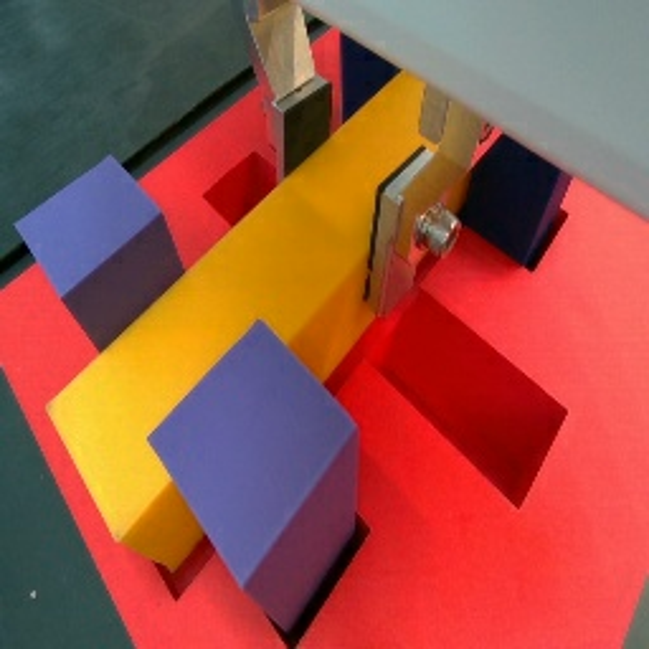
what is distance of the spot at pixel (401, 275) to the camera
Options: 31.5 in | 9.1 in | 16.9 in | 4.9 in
4.9 in
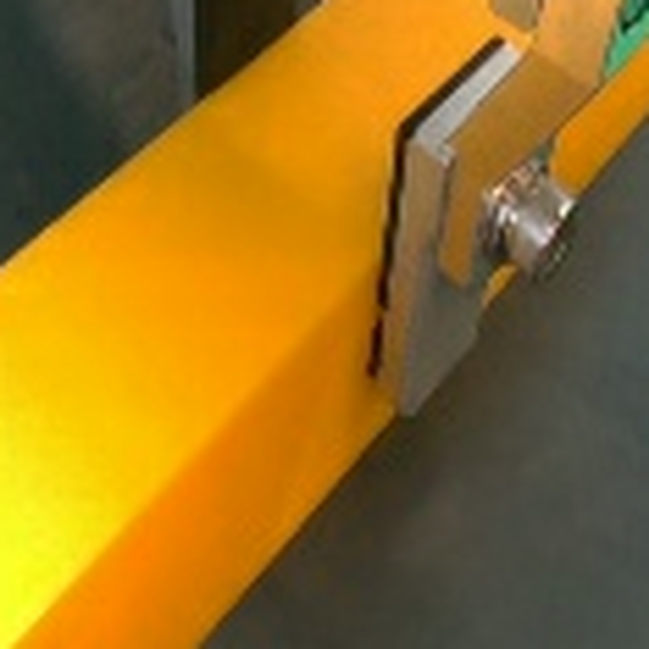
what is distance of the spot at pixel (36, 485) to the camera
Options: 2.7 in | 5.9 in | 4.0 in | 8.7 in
4.0 in
